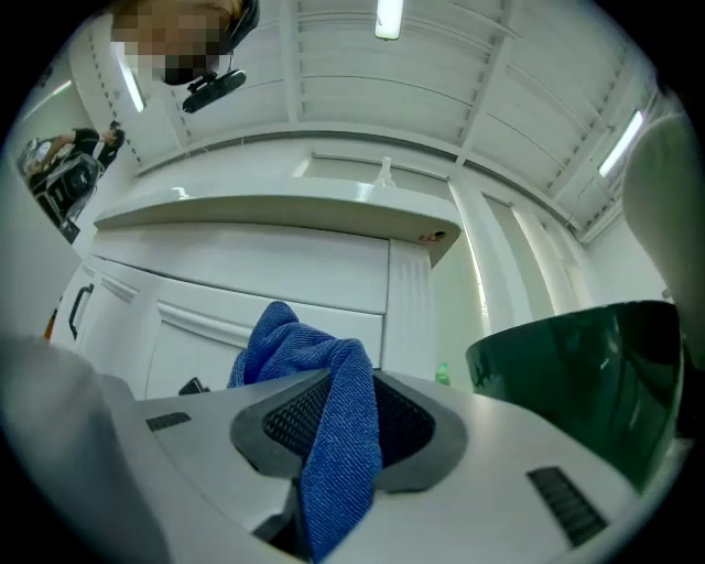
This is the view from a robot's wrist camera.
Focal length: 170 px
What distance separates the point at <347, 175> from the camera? 1.413 m
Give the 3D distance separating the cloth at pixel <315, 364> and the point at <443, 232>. 0.186 m
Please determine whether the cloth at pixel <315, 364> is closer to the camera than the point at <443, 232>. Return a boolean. True
